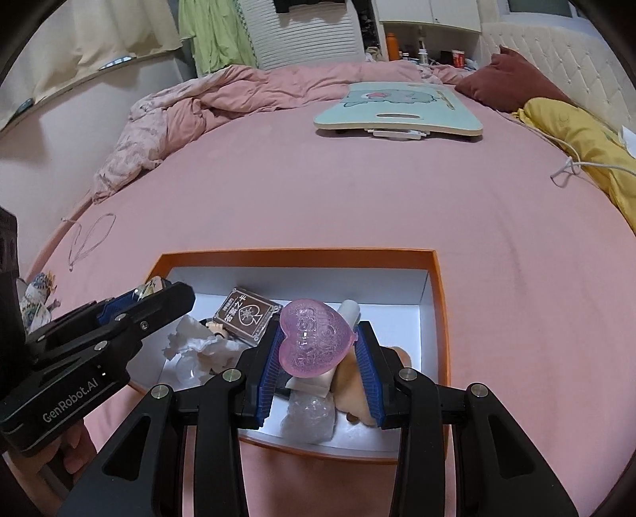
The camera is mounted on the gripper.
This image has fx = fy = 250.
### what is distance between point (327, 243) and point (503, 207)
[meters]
0.234m

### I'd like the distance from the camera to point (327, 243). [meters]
0.258m

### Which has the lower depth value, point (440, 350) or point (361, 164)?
point (440, 350)

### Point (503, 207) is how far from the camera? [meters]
0.241m

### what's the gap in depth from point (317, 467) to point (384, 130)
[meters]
0.304m

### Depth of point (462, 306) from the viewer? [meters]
0.177m

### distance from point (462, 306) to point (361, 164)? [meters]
0.273m

